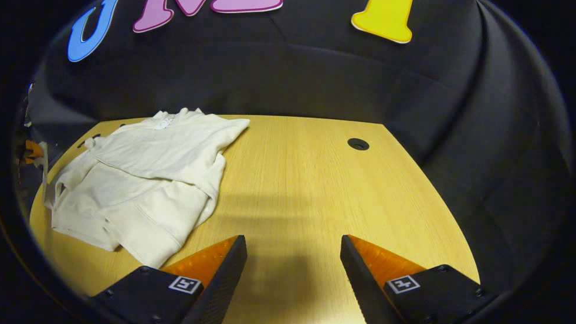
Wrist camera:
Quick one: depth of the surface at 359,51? Measured from the camera, the surface at 359,51 is 34.9 cm away.
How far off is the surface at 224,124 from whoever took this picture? The surface at 224,124 has a depth from the camera of 42.8 cm.
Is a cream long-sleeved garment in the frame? yes
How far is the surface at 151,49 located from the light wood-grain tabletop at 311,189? Measured point to point, the surface at 151,49 and the light wood-grain tabletop at 311,189 are 54.0 cm apart.
